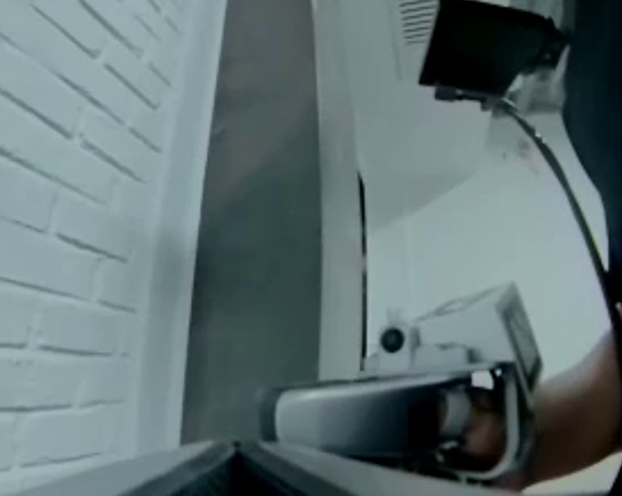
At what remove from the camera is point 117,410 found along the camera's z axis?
0.355 metres

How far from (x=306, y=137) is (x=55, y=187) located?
0.381 metres

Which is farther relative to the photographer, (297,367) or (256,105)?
(256,105)

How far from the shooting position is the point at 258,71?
2.023 feet

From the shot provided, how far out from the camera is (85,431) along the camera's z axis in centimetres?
30.3

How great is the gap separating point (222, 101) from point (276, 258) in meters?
0.333

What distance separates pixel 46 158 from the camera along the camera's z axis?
0.295 metres

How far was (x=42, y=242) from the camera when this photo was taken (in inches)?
11.12

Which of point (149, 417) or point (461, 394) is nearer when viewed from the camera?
point (461, 394)

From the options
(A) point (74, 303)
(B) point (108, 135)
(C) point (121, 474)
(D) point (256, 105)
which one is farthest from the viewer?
(D) point (256, 105)

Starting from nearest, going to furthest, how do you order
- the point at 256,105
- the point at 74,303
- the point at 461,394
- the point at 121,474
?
the point at 121,474, the point at 461,394, the point at 74,303, the point at 256,105

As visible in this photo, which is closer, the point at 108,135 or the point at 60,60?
the point at 60,60

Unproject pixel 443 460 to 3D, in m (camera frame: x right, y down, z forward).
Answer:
(0.079, 0.115, 0.176)

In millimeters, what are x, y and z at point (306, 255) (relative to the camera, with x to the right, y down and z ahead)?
(-6, 11, 499)

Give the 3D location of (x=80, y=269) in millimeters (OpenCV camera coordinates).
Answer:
(-257, 22, 329)

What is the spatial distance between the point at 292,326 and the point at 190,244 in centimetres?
21.0

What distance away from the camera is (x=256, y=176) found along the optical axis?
55.0 centimetres

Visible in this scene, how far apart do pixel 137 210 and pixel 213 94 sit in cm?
32.4

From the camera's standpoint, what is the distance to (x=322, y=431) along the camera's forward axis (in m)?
0.127

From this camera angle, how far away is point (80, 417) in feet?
0.986

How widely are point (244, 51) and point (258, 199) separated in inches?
13.39

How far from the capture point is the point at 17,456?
21.6cm

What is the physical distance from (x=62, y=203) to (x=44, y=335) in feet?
0.491
